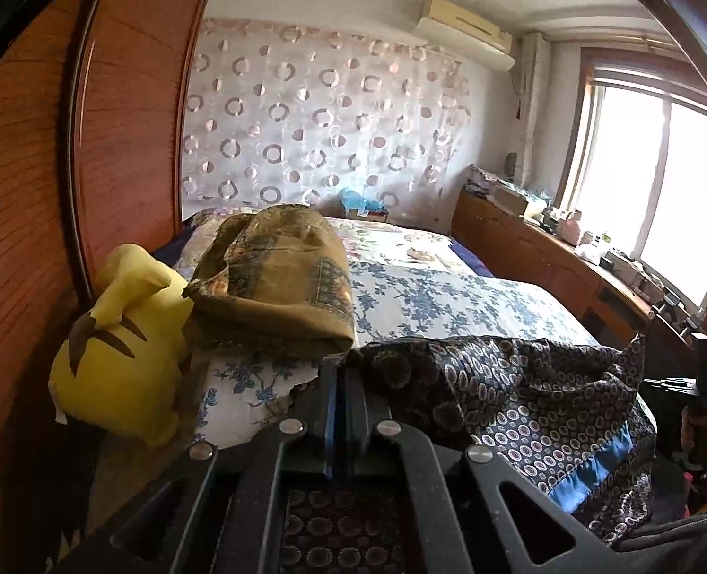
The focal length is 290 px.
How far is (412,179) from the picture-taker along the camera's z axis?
2179mm

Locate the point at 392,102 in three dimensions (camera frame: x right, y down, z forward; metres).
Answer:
(0.299, -1.365, 1.840)

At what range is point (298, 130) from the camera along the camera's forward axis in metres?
1.838

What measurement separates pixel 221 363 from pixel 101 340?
0.253m

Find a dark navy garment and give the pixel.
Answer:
[531, 398]

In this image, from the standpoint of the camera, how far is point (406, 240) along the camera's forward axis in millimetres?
1463

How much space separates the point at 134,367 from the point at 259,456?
1.343 ft

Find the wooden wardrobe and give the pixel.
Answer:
(29, 218)

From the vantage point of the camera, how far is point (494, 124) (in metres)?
2.042

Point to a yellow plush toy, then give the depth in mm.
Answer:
(118,346), 325 mm

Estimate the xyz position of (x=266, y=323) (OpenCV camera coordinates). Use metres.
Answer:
(-0.076, 0.031, 0.248)

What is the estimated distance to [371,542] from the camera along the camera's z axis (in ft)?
0.425

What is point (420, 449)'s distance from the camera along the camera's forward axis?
6.5 cm

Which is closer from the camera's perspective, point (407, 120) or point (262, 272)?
point (262, 272)

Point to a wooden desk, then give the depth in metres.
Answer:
(563, 265), 1.365 metres

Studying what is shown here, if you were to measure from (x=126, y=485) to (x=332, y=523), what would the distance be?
1.222 ft

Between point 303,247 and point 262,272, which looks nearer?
point 262,272

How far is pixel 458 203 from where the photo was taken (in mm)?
2348

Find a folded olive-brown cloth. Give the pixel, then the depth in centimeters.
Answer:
(280,284), 29.6 centimeters

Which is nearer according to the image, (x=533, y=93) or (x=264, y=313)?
(x=264, y=313)

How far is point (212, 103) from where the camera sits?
158.5cm

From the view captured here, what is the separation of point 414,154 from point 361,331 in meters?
2.105
